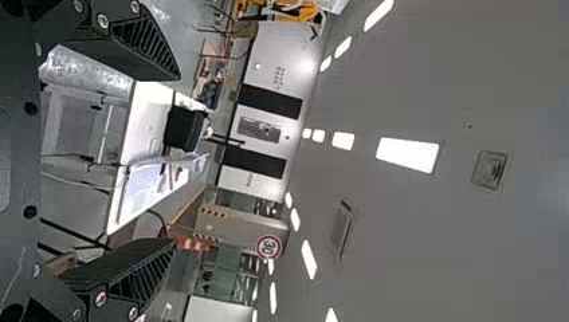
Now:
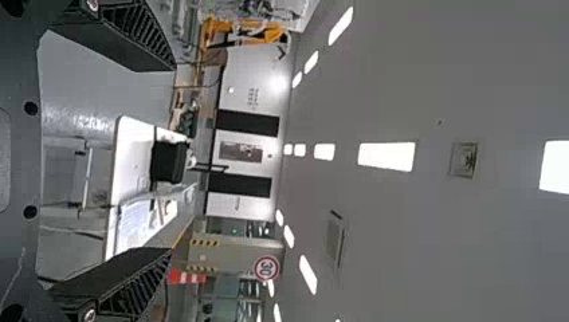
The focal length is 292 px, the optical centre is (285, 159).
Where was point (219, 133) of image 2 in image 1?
[240, 108]
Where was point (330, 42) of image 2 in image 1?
[366, 28]
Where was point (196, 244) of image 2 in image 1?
[204, 213]
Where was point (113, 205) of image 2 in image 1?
[122, 165]
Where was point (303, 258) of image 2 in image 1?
[306, 243]
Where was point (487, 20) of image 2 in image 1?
[546, 21]
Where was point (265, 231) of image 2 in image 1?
[272, 211]
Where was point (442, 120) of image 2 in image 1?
[473, 124]
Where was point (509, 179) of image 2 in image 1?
[537, 196]
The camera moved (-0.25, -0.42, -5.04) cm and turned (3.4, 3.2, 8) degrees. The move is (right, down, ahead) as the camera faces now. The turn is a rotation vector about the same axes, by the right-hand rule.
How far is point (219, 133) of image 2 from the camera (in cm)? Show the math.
Same point in image 1: (240, 108)
Lens distortion: small
Without the rotation = (240, 108) rotated by (-3.4, -3.2, -8) degrees = (218, 133)
Disparity in x = 218 - 219 = -1 px, too small to triangulate
Estimated depth ~ 935.0 cm
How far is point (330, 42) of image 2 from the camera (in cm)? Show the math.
Same point in image 1: (366, 28)
Lens distortion: small
Without the rotation = (366, 28) rotated by (-3.4, -3.2, -8) degrees = (330, 41)
Disparity in y = 41 - 42 = -1 px, too small to triangulate
Estimated depth ~ 573.1 cm
